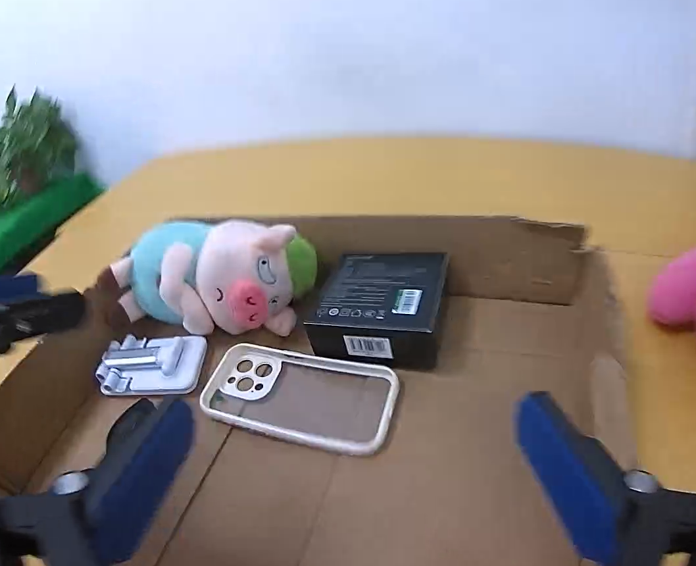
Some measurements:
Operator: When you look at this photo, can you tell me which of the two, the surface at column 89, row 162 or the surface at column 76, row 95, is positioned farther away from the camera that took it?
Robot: surface at column 89, row 162
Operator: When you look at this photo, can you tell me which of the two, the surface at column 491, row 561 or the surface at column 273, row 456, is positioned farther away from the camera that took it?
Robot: surface at column 273, row 456
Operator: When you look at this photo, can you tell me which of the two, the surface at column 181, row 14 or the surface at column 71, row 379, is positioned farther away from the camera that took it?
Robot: surface at column 181, row 14
